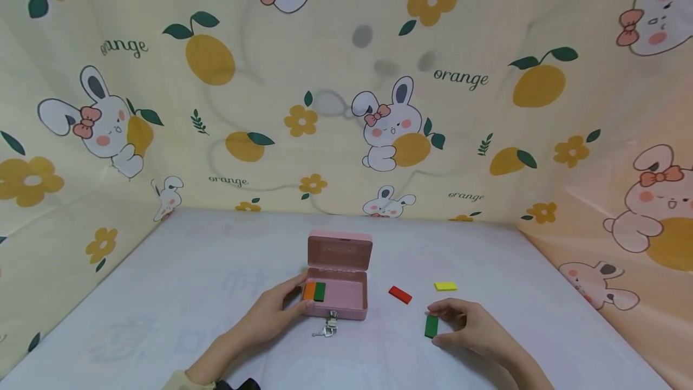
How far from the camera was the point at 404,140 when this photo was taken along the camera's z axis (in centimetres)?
57.6

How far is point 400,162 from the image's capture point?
614mm

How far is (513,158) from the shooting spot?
0.61 metres

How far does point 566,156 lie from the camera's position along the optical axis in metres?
0.57

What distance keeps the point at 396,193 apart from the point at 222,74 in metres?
0.49

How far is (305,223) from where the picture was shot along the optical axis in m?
0.73

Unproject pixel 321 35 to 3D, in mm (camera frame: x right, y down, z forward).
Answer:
(-32, -302, 441)

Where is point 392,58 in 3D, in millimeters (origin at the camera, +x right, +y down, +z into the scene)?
(94, -270, 463)

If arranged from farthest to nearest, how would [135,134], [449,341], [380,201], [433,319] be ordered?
[380,201] → [135,134] → [433,319] → [449,341]

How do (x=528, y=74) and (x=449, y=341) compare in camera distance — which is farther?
(x=528, y=74)

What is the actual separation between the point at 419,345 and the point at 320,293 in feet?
0.66

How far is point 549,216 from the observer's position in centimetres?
65.2

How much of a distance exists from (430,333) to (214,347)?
0.35 m

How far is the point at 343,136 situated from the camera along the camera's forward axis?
572 millimetres

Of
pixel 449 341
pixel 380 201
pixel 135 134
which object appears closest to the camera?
pixel 449 341

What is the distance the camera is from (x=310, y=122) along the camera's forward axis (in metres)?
0.55

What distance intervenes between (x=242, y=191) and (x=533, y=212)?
786 mm

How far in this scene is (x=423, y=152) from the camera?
23.40 inches

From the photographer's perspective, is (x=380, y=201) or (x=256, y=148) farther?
(x=380, y=201)

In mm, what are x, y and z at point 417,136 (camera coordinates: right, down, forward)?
(168, -142, 567)

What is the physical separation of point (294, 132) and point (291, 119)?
3.2cm

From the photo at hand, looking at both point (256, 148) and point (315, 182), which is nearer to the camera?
point (256, 148)

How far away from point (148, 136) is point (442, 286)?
0.73 m
